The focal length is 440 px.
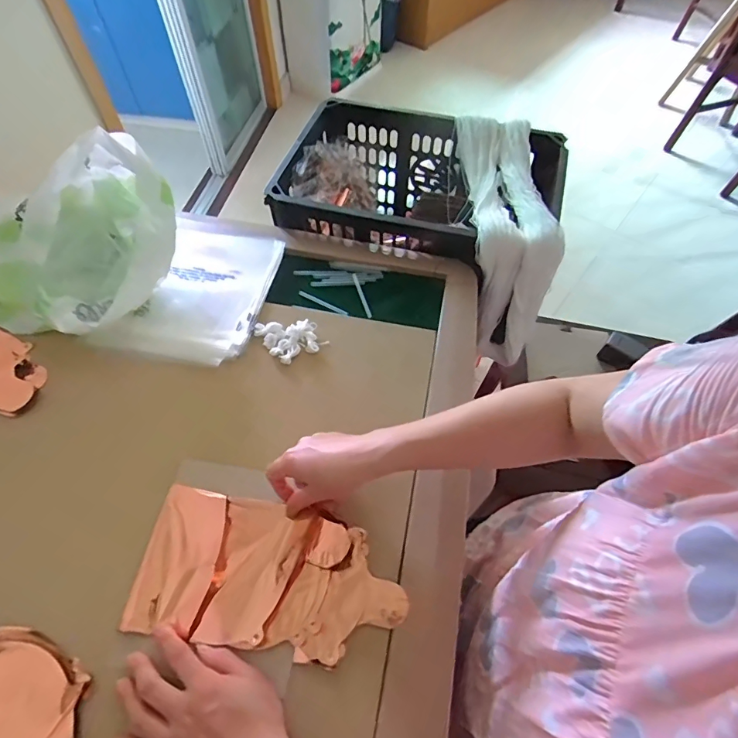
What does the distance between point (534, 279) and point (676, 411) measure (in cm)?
40.1

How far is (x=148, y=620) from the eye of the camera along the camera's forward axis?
402 millimetres

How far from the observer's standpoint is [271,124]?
8.149ft

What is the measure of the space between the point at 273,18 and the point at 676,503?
2840 millimetres

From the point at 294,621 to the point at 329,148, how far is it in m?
0.773

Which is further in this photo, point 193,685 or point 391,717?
point 391,717

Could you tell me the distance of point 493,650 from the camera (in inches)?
16.39

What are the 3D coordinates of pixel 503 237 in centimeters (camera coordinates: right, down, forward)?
(18.7, -18.2, 61.2)

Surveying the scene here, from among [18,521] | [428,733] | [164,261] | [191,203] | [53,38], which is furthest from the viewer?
[191,203]

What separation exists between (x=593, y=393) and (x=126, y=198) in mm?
651

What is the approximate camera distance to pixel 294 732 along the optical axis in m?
0.368

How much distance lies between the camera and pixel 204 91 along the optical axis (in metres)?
1.875

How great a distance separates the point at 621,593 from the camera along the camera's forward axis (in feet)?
0.946

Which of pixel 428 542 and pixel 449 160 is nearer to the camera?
pixel 428 542

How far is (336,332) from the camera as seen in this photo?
0.589 meters

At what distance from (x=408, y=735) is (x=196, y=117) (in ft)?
7.262

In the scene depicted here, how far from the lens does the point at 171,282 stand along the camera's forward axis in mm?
632

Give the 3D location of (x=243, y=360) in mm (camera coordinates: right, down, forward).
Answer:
(-160, -10, 561)

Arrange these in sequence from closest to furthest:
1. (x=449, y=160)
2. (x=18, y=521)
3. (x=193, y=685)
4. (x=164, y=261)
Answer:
(x=193, y=685) < (x=18, y=521) < (x=164, y=261) < (x=449, y=160)

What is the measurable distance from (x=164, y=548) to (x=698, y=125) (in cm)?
281.7

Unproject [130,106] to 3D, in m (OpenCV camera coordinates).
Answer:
(-1.165, -1.282, 2.154)

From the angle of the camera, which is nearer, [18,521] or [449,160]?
[18,521]

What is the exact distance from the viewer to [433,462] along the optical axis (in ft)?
1.372
